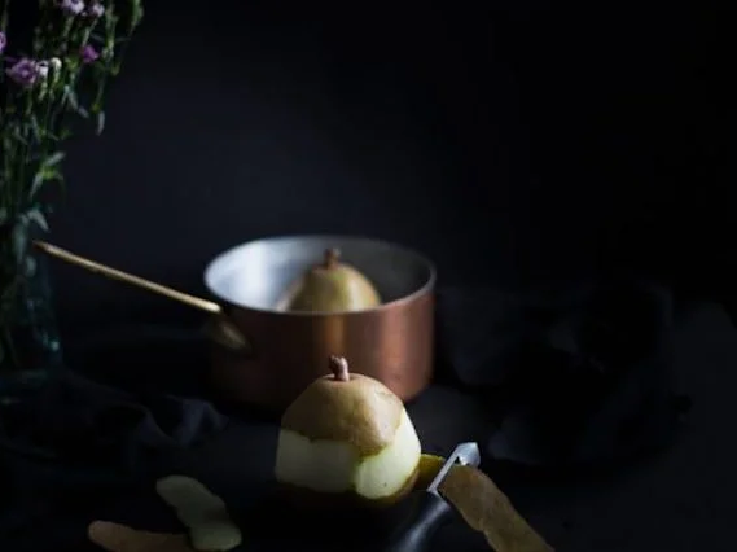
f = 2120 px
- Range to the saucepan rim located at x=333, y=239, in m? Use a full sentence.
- The depth of the saucepan rim located at x=333, y=239 is 1.480m.
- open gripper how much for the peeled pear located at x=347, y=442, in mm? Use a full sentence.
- For the peeled pear located at x=347, y=442, the width is 78mm.
